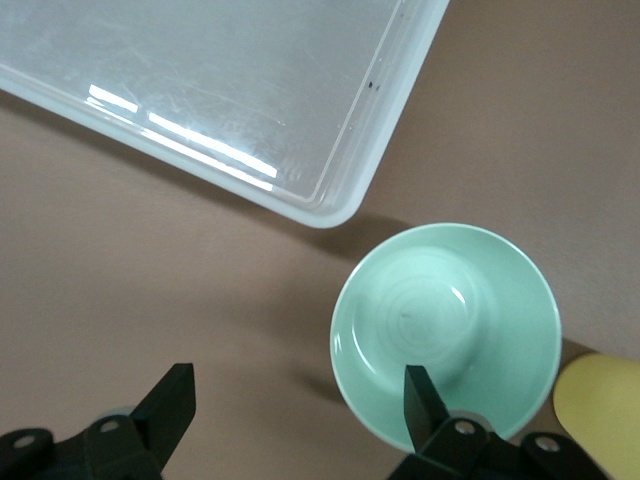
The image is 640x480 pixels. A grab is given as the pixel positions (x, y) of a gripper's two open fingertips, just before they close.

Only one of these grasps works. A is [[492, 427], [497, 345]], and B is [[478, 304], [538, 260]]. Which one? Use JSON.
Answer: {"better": "B", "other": "slips"}

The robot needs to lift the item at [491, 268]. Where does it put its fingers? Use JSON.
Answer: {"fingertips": [[401, 188], [416, 282]]}

